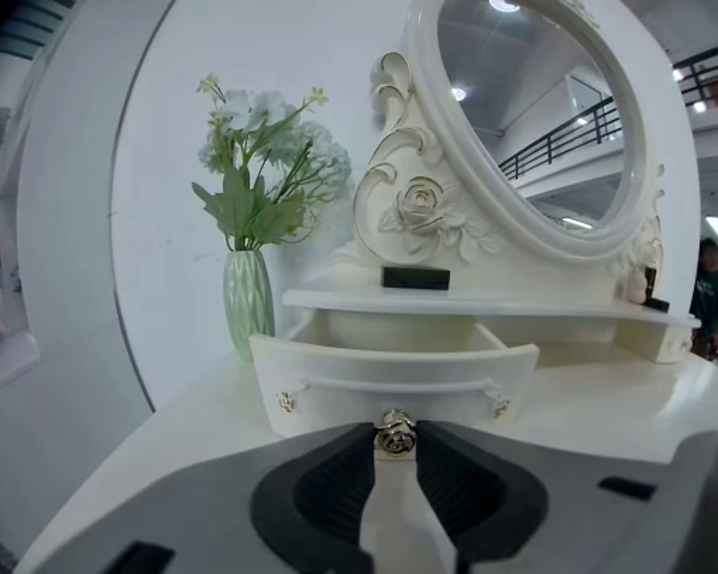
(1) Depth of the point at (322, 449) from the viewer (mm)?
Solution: Roughly 67 millimetres.
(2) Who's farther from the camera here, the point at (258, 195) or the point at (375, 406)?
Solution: Farther: the point at (258, 195)
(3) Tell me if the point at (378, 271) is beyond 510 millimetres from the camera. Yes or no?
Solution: No
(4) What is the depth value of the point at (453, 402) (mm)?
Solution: Roughly 98 millimetres from the viewpoint.
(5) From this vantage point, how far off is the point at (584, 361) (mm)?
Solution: The depth is 191 millimetres.
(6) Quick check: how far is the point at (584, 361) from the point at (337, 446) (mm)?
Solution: Just about 355 millimetres.
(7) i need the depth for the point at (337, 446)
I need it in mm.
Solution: 70 millimetres or so.
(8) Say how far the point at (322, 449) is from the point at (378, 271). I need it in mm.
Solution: Looks like 234 millimetres.
